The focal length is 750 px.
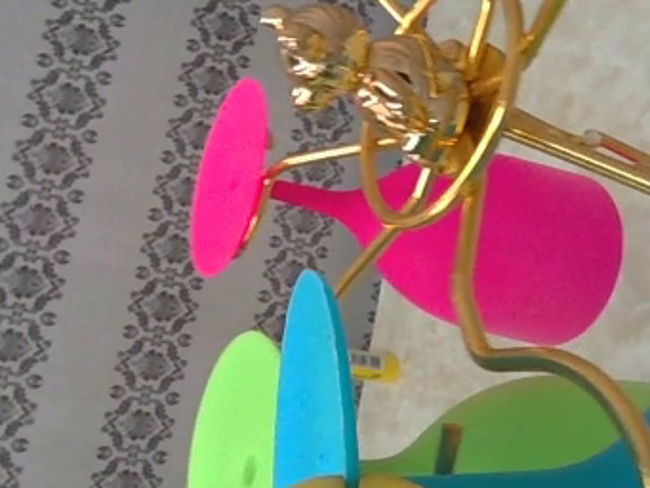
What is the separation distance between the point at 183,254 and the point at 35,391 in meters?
0.192

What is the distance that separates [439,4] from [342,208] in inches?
22.30

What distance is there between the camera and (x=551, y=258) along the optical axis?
0.307m

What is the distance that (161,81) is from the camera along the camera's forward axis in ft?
2.505

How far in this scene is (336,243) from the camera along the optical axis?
33.42 inches

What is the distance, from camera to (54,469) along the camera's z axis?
0.722 metres

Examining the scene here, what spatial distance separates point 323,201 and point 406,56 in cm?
12.3

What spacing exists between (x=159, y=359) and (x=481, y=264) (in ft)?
1.736

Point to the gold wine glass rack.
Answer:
(437, 82)

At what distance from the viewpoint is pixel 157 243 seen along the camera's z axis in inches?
30.08

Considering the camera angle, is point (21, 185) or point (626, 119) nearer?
point (626, 119)

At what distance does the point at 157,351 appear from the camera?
0.764 metres

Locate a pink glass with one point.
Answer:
(504, 244)

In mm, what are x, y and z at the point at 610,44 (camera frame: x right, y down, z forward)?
(213, -149, 550)

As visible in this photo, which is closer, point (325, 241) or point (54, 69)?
point (54, 69)

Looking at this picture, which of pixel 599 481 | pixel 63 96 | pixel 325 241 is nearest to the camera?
pixel 599 481

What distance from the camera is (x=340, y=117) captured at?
852mm

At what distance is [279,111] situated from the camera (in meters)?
0.820

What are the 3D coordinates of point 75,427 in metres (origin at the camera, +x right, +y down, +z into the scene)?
(-0.241, 0.177, 0.730)
